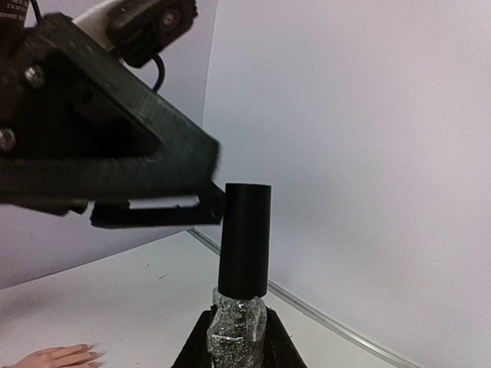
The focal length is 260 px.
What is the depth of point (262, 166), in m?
0.66
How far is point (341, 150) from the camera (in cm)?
50.7
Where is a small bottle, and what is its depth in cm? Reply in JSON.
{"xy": [238, 329], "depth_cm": 7.1}
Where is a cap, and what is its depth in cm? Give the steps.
Position in the image: (244, 254)
Edge pixels: (242, 299), (248, 184)
Size in the image = √((248 − 242)² + (299 − 184)²) = 115 px
True size ≈ 3.6 cm
Distance from the camera = focal length × true size / size in the image = 260 × 3.6 / 115 = 8.1 cm
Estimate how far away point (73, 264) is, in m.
0.61
